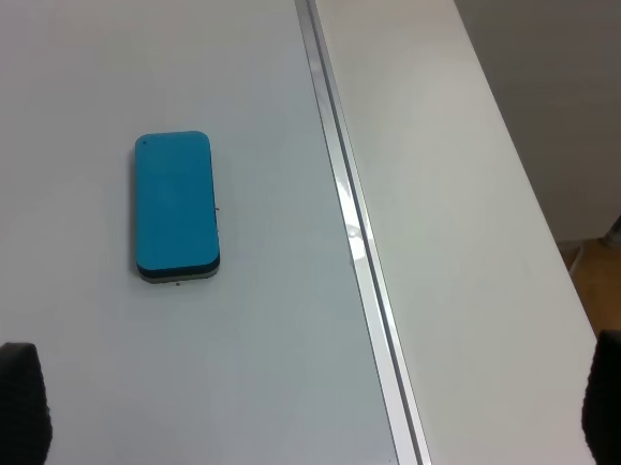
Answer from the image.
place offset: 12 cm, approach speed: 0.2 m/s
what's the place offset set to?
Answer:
The place offset is 12 cm.
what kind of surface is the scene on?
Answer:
A smooth, pale tabletop with a shiny metallic strip running across it.
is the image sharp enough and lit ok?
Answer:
Yes, it's reasonably sharp and evenly lit, with a bright reflection on the metal strip.
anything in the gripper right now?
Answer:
no, nothing
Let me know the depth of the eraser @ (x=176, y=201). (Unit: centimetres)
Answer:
42.7
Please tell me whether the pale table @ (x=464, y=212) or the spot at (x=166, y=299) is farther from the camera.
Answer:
pale table @ (x=464, y=212)
